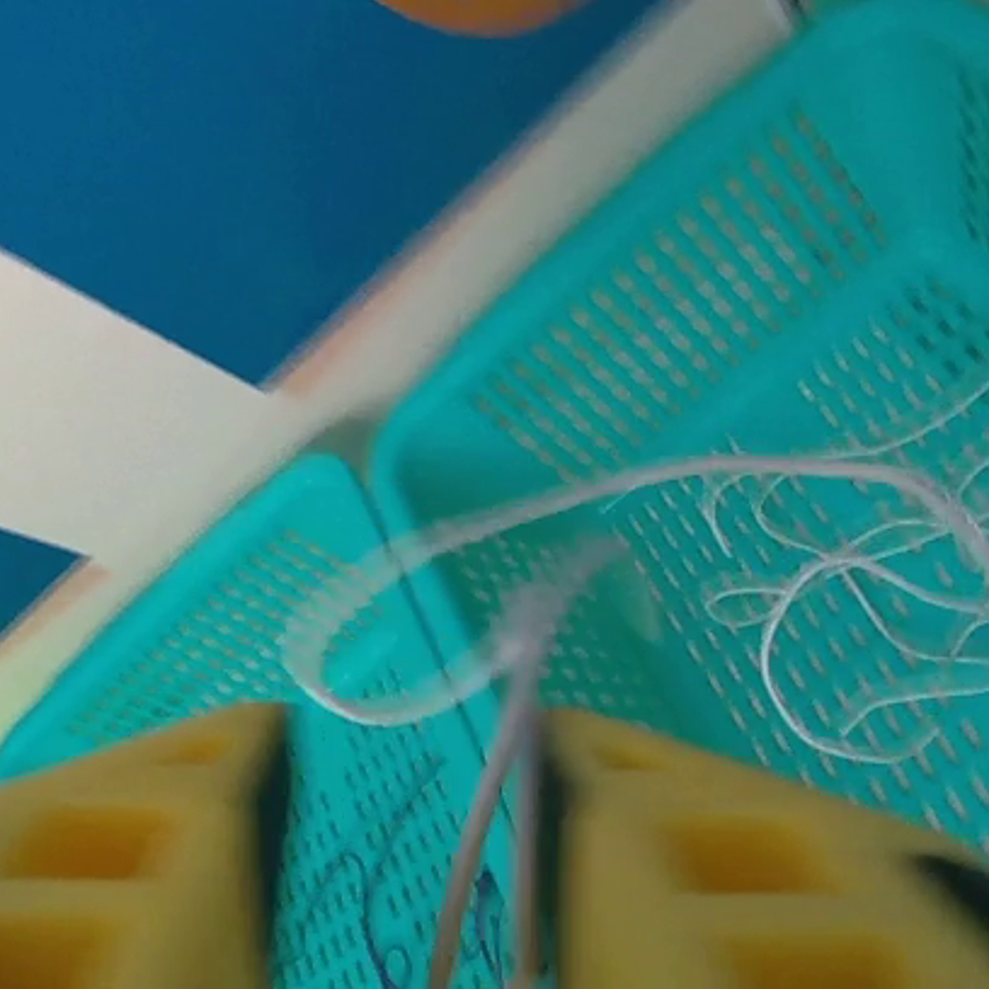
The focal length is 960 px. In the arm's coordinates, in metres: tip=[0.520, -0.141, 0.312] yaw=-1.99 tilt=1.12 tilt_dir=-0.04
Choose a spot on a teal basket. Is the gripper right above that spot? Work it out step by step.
Teal basket: pixel (917, 207)
Going straight down, the gripper lands at: (986, 889)
Offset right in the picture ≈ 0.044 m, ignoring height (the point only appears left of the landing spot because of the viewpoint)
Offset up in the picture ≈ 0.234 m
Picture right, in the arm's axes = (cos(yaw), sin(yaw)) = (cos(-1.99), sin(-1.99)) = (-0.407, -0.913)
Picture up, in the arm's axes = (-sin(yaw), cos(yaw)) = (0.913, -0.407)
Move = offset right × picture right + offset up × picture up = 0.044 × (-0.407, -0.913) + 0.234 × (0.913, -0.407) = (0.196, -0.135) m
Target = tip + move = (0.520, -0.141) + (0.196, -0.135) = (0.716, -0.276) m
Distance to move = √(0.196² + (-0.135)²) = 0.238 m
Lined up (within 0.02 m)? 0.238 ≥ 0.02, so no
